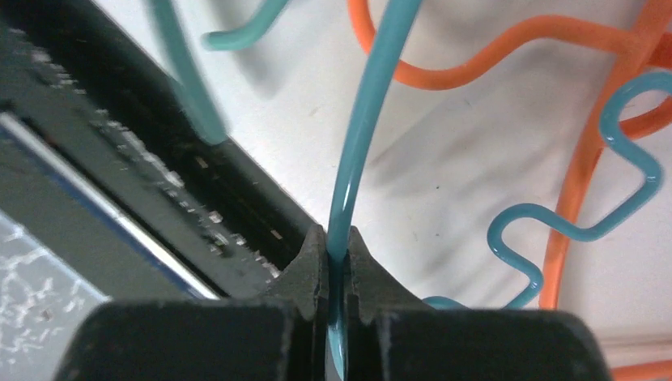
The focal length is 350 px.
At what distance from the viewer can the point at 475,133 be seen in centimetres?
14.2

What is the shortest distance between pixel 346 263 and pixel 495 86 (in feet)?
0.295

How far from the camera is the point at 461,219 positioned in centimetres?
16.1

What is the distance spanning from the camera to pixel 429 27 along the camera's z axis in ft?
0.421

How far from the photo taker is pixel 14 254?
241 mm

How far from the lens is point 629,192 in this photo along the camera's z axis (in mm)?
138

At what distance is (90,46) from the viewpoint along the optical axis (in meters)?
0.167

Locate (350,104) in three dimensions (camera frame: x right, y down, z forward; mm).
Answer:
(6, -36, 149)

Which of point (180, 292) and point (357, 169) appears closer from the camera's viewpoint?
point (357, 169)

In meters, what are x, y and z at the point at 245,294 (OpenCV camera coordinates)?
(-0.055, 0.063, 0.212)

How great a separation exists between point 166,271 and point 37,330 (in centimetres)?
15.8

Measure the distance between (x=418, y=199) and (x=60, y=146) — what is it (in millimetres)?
195

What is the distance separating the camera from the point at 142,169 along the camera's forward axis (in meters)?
0.187

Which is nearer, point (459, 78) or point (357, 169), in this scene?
point (357, 169)

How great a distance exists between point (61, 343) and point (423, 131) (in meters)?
0.324

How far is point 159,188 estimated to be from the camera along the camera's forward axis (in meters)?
0.191

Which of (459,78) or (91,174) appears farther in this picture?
(91,174)
